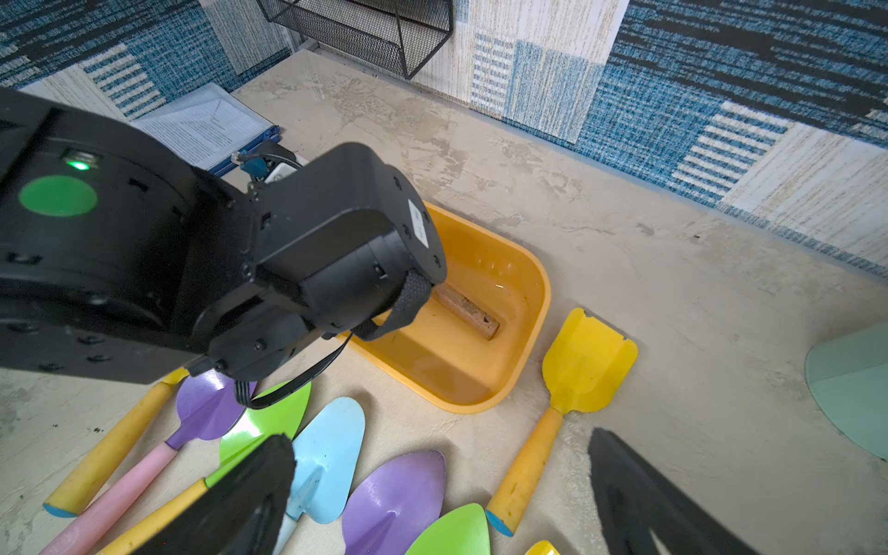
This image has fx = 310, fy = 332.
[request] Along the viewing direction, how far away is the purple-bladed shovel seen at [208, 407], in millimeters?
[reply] 313 mm.
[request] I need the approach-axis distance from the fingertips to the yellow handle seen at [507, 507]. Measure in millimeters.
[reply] 82 mm.
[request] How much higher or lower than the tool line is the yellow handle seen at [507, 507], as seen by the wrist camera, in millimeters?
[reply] 176 mm down.
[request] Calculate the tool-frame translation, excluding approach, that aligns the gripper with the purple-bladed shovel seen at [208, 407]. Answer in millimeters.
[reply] 233 mm to the left and 163 mm down.
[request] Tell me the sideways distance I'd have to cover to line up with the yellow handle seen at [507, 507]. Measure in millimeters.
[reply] 53 mm to the right.
